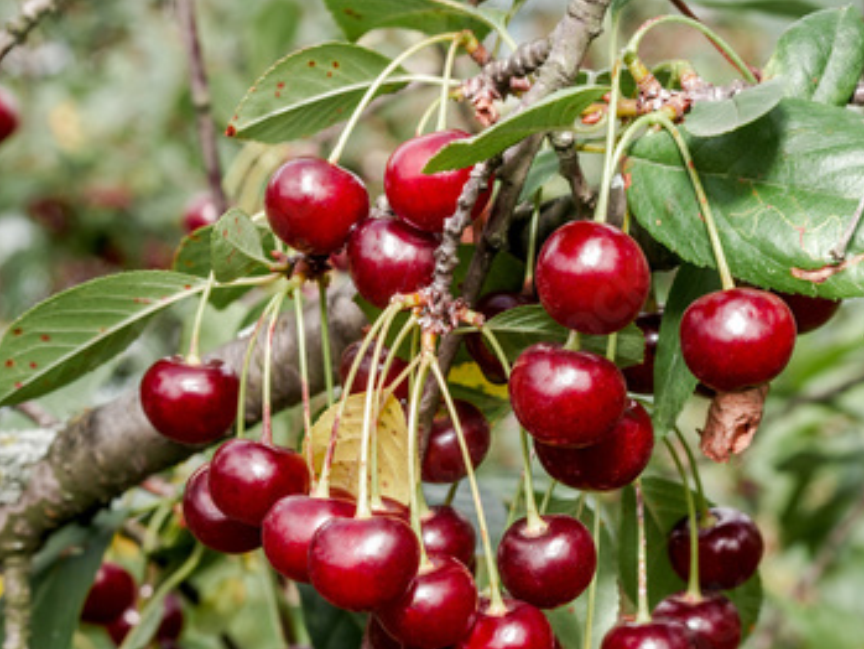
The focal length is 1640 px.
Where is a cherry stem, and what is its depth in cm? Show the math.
Location: (474, 491)
Edges: (429, 350), (503, 613)
Span in pixels = √((503 − 429)² + (613 − 350)²) = 273 px
True span ≈ 5.0 cm
Depth = focal length × true span ÷ span in pixels = 1640 × 5.0 ÷ 273 = 30.0 cm
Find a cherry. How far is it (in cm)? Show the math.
Location: (565, 395)
Edges: (511, 377), (622, 409)
Span in pixels = √((622 − 511)² + (409 − 377)²) = 116 px
True span ≈ 1.9 cm
Depth = focal length × true span ÷ span in pixels = 1640 × 1.9 ÷ 116 = 26.9 cm
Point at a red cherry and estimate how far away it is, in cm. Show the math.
Location: (736, 338)
Edges: (682, 348), (795, 330)
Span in pixels = √((795 − 682)² + (348 − 330)²) = 114 px
True span ≈ 1.9 cm
Depth = focal length × true span ÷ span in pixels = 1640 × 1.9 ÷ 114 = 27.3 cm
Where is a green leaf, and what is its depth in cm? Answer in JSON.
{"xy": [800, 199], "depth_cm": 27.7}
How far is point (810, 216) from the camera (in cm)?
27.5
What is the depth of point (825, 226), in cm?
27.4
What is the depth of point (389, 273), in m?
0.297
